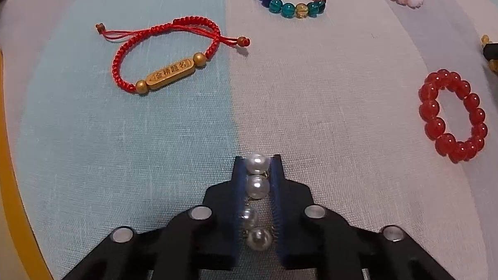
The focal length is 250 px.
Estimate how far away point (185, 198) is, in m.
0.112
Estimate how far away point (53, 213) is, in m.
0.097
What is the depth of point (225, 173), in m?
0.119
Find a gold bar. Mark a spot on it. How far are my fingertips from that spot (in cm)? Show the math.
Where the fingertips would meet: at (255, 171), depth ≈ 13.1 cm
Gold bar: at (181, 68), depth ≈ 13.9 cm
Ahead = object depth - fingertip depth = 13.9 - 13.1 = 0.8 cm
Right of the fingertips ≈ -4.2 cm
Down from the fingertips ≈ -5.6 cm
Total distance = √(ahead² + right² + down²) = √(0.8² + (-4.2)² + (-5.6)²) = 7.0 cm
